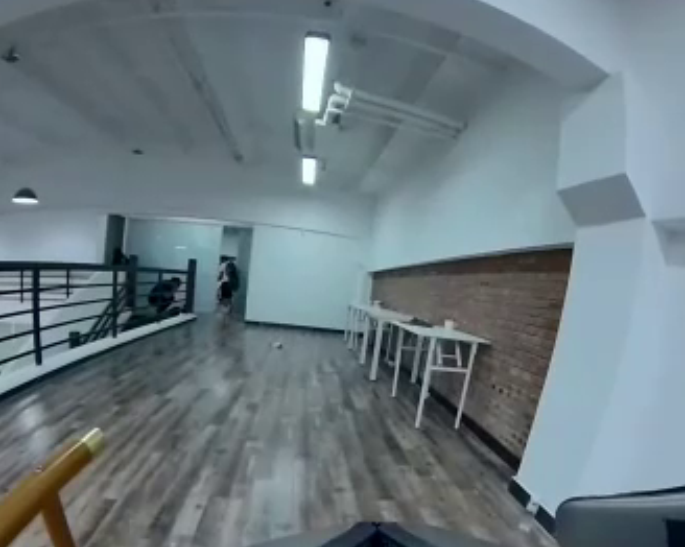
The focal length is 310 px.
Measured from the camera, the closer of the point at (182, 188) and the point at (460, 351) is the point at (460, 351).
The distance of the point at (473, 209) from the point at (289, 122) is about 3.04 m.
In the real scene, the point at (351, 101) and the point at (460, 351) are separated by 2.48 m, point to point.
From the camera's viewpoint, the farther of the point at (245, 176) and the point at (473, 209) is the point at (245, 176).
Judging by eye, the point at (237, 343) is 4.43 m from the camera.
